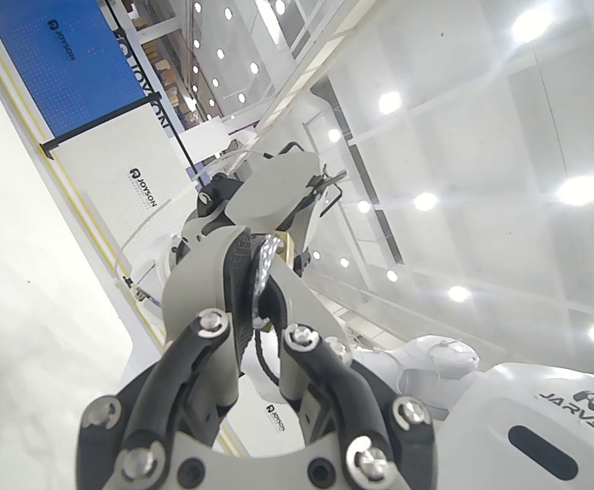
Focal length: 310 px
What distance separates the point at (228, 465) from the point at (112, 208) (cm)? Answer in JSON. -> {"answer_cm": 324}
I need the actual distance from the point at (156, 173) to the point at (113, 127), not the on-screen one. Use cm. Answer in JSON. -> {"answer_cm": 56}
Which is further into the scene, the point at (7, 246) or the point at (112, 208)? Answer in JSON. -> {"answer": "point at (112, 208)"}
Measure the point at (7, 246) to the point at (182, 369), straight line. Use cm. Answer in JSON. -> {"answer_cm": 43}
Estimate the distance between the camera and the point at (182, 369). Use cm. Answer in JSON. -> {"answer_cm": 8}
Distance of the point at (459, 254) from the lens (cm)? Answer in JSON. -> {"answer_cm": 562}
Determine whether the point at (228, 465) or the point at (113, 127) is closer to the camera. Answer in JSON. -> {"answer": "point at (228, 465)"}
